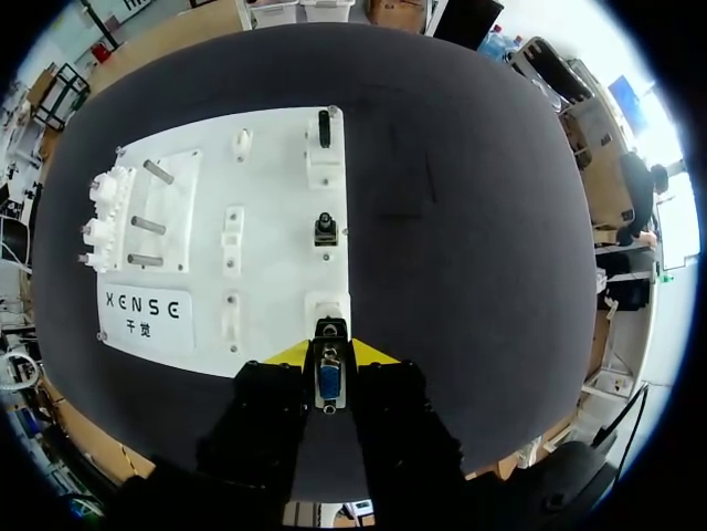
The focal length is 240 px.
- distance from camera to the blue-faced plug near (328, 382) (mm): 91
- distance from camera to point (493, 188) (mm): 210
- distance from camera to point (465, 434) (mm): 185
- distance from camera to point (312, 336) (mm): 177
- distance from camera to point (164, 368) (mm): 167
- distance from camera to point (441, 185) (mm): 205
